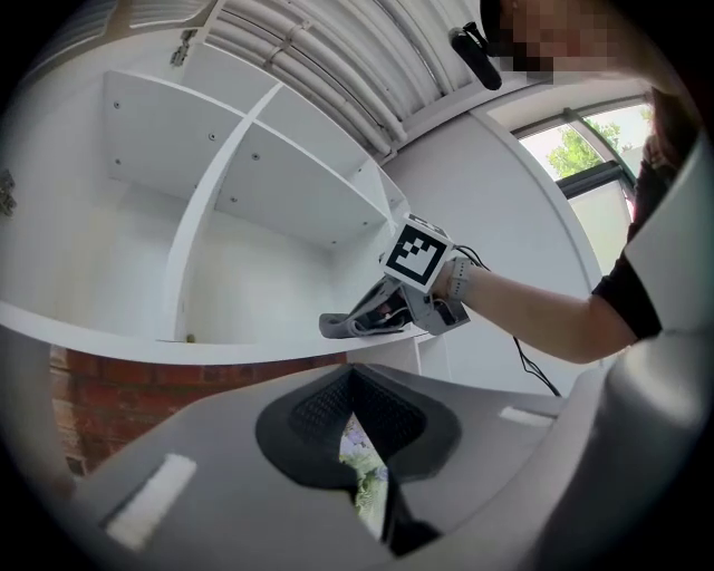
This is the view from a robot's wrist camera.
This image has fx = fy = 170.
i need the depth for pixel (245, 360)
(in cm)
~11.2 centimeters
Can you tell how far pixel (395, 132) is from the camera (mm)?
~952 millimeters
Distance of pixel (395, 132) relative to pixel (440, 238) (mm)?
~1328 millimeters
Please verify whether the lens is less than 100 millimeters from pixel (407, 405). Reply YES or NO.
YES
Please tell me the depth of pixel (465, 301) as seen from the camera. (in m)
~0.199 meters
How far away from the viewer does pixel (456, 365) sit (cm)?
~76.4 centimeters
